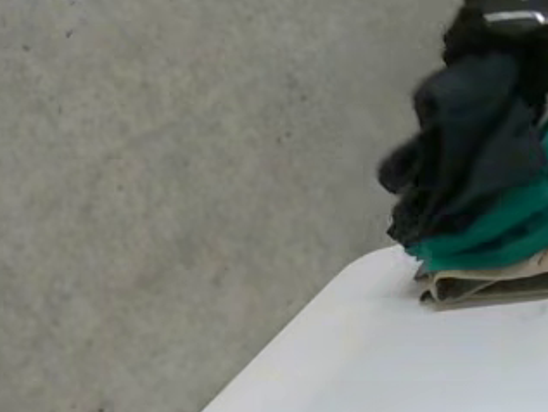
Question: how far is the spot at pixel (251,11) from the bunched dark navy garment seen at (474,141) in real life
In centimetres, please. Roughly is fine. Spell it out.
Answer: fifty centimetres

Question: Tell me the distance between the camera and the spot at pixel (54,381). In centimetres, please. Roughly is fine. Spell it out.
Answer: seventy centimetres

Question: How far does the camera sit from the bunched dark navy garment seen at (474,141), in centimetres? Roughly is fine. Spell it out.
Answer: sixty centimetres

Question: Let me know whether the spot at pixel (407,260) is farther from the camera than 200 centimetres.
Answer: no

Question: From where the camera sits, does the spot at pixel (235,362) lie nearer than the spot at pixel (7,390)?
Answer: no

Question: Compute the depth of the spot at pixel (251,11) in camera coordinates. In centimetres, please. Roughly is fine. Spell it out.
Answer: ninety-nine centimetres

